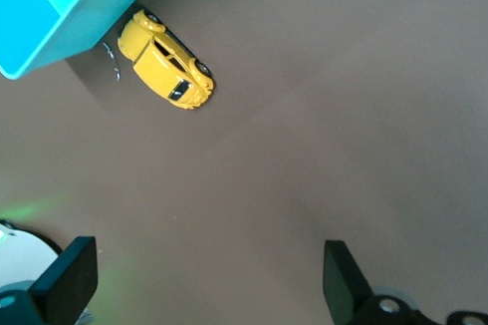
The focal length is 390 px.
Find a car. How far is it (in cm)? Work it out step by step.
Pixel: (162, 60)
Endpoints: (125, 25), (203, 102)
Size in the image = sqrt((203 - 125)**2 + (102 - 25)**2) = 110 px
Actual size ~ 10.6 cm
Depth = focal length * actual size / size in the image = 390 * 10.6 / 110 = 37.6 cm
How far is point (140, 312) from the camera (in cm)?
51.7
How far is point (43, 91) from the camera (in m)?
0.457
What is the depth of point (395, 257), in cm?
36.9
